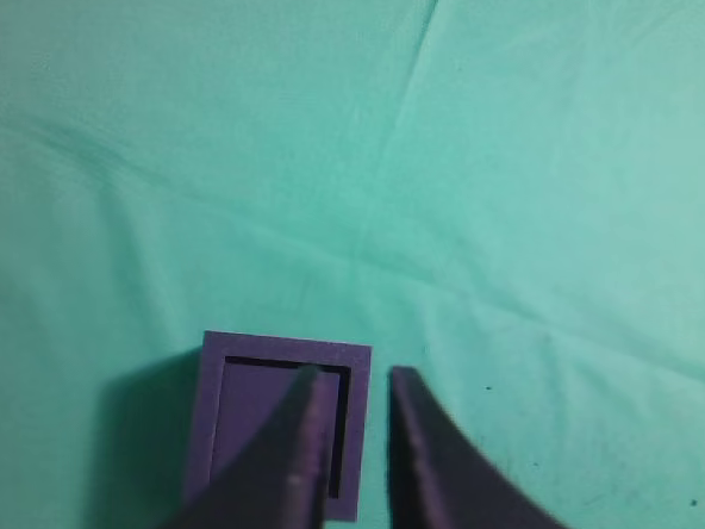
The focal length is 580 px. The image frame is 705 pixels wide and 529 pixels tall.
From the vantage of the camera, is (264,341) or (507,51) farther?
(507,51)

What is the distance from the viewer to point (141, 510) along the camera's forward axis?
34.8 centimetres

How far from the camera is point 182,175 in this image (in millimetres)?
374

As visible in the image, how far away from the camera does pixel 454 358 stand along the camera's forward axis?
36.6 centimetres

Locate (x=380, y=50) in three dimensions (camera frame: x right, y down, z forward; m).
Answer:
(0.019, -0.144, 0.389)

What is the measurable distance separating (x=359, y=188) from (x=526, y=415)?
0.17m

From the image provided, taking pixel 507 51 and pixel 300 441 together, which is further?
pixel 507 51

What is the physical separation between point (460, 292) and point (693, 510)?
0.19 metres

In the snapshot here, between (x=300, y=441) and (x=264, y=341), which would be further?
(x=264, y=341)

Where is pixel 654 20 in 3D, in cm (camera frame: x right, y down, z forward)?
(20.8, -16.8, 39.7)

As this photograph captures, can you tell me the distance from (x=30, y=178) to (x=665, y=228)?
0.41 meters

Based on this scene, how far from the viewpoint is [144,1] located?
15.28 inches

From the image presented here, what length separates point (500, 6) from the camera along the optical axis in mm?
395

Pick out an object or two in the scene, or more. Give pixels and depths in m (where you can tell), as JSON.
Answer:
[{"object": "cube groove", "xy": [206, 355], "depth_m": 0.282}, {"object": "cube block", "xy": [255, 416]}]

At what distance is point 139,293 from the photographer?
36.2 centimetres

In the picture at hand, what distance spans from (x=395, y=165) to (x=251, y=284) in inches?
4.74

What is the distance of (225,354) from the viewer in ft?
0.92

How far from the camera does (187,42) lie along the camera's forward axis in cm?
38.6
